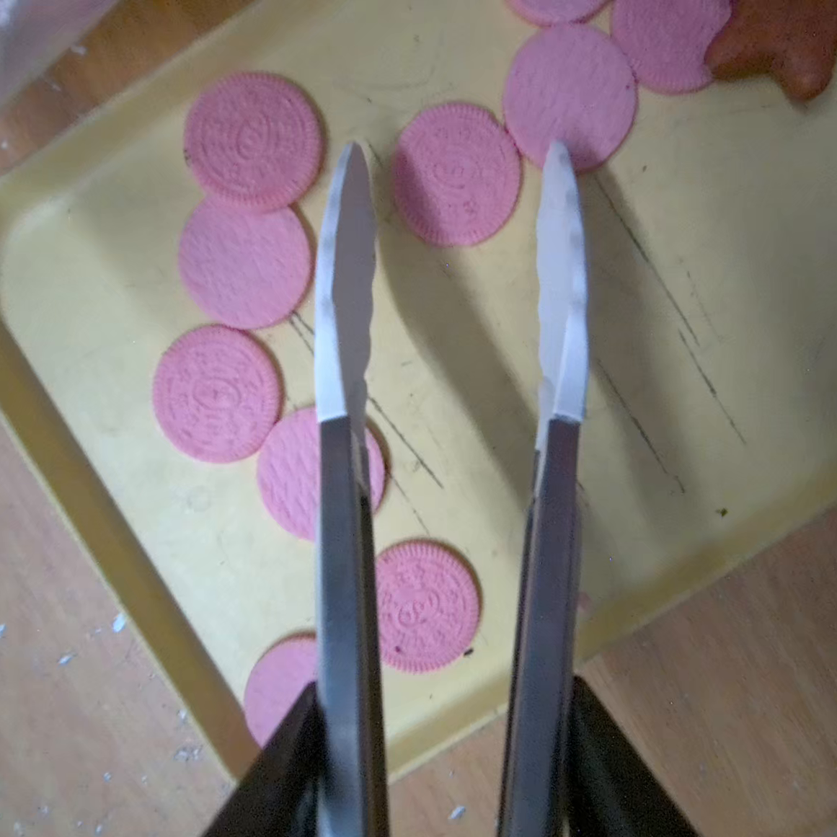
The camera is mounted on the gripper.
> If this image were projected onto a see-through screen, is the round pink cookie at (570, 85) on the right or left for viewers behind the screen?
Left.
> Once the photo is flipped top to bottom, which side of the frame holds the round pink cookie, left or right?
Right.
